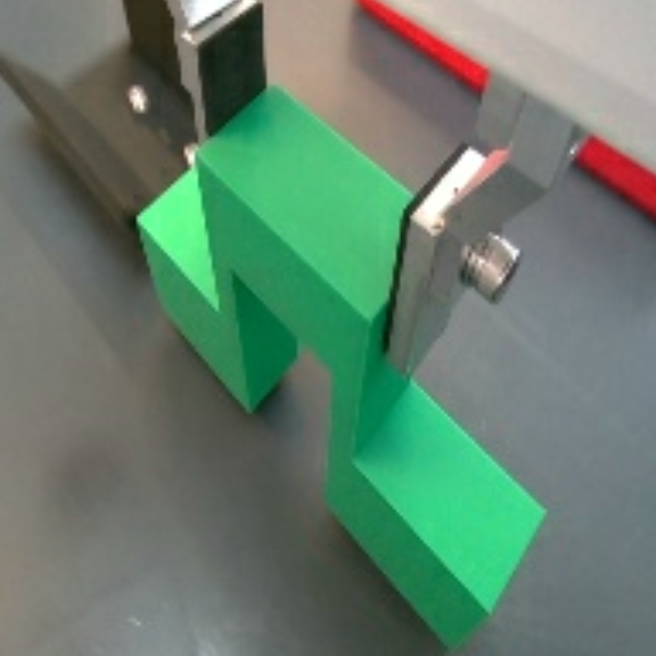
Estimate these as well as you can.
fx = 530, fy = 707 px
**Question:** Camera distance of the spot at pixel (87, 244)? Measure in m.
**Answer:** 0.27

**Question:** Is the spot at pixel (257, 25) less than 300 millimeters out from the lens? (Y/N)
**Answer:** Y

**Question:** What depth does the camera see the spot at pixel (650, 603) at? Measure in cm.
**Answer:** 21

